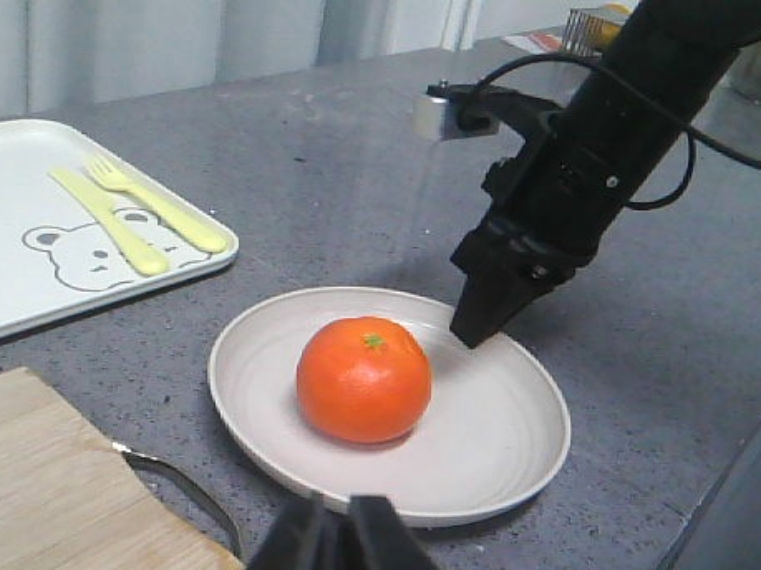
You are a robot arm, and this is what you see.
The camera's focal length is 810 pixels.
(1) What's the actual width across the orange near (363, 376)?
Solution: 2.9 in
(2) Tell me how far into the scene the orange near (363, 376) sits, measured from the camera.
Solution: 16.2 in
